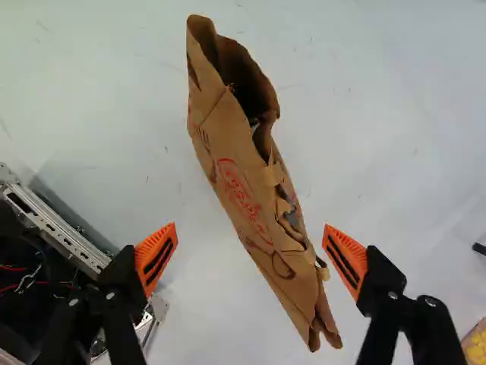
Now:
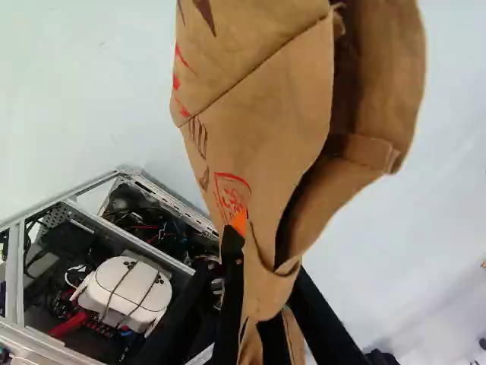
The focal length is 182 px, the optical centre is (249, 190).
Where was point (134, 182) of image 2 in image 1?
[7, 193]
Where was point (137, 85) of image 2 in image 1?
[47, 57]
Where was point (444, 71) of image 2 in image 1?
[443, 125]
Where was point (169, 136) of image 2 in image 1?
[81, 135]
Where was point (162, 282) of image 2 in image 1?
out of view
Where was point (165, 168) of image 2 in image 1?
[68, 179]
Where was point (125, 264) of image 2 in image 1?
out of view
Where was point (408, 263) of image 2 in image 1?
hidden
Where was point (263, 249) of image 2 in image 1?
moved
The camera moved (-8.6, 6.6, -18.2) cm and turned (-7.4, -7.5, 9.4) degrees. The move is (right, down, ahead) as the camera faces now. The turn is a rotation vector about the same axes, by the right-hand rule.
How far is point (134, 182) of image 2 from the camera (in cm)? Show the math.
Match in image 1: (7, 193)
Lens distortion: too large to triangulate
Depth by eye ≈ 64.2 cm
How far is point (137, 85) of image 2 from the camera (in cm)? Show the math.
Match in image 1: (47, 57)
Lens distortion: too large to triangulate
Depth by eye ≈ 59.0 cm
